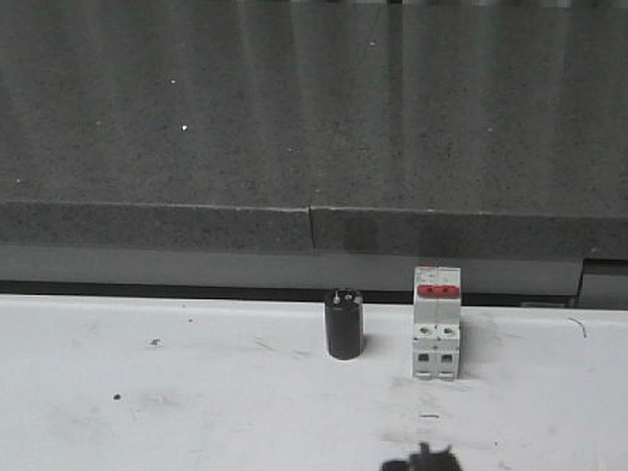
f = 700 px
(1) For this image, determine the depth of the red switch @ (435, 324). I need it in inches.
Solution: It's about 20.6 inches away.
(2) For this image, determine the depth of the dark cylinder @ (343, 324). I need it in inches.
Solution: It's about 21.3 inches away.
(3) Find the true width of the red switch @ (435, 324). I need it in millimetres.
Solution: About 35 millimetres, judging by the image.
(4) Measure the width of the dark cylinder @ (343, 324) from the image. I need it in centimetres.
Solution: Best guess: 2.9 centimetres.
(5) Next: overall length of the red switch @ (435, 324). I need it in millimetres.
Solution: About 85 millimetres, I think.
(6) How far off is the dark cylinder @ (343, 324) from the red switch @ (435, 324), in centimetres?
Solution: ~7.3 centimetres
